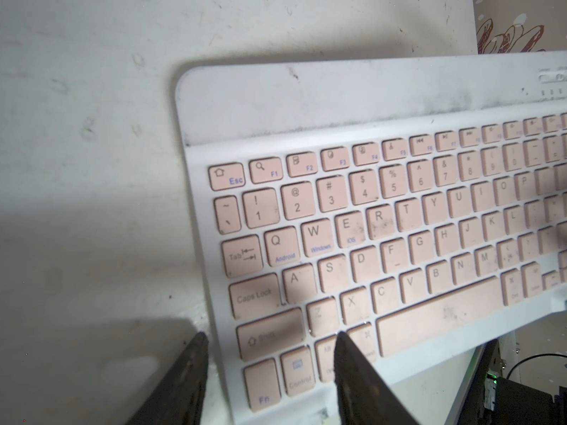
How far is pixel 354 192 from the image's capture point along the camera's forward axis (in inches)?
4.47

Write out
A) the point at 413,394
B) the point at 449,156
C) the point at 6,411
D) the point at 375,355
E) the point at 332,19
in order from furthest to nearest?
1. the point at 413,394
2. the point at 332,19
3. the point at 449,156
4. the point at 375,355
5. the point at 6,411

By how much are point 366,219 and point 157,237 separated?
9.1 centimetres

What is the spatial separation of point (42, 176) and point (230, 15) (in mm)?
100

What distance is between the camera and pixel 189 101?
87 millimetres

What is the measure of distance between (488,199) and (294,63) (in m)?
0.129

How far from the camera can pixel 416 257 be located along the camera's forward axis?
12.5 centimetres

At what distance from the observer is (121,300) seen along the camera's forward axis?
7.7 centimetres

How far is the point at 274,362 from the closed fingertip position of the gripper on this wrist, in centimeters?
0.8

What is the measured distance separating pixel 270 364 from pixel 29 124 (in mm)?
110

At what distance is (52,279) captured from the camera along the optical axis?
66mm

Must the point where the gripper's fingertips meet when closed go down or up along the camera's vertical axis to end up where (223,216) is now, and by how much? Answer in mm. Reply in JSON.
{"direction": "up", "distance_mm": 48}

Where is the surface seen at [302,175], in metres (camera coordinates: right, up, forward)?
(0.008, 0.015, 0.104)

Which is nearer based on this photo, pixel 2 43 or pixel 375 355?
pixel 2 43

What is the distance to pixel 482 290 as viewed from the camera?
138 millimetres

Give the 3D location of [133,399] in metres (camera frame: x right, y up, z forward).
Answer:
(-0.051, -0.060, 0.079)

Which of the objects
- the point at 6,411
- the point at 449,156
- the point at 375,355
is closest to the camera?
the point at 6,411

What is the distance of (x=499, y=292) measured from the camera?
14.3 cm

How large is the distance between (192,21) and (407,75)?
0.345 ft

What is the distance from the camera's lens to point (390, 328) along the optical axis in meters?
0.117

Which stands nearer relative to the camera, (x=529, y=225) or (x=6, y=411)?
(x=6, y=411)

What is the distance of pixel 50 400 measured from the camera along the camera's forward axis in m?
0.065

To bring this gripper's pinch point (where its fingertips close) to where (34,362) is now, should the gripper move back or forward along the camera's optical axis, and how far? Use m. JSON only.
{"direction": "back", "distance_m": 0.033}

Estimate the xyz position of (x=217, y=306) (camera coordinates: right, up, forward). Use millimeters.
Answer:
(-26, -34, 90)

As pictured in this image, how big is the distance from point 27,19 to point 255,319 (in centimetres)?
11.6

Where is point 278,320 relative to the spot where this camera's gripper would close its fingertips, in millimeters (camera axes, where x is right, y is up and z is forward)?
(4, 8, 2)

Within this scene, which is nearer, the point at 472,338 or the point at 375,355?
the point at 375,355
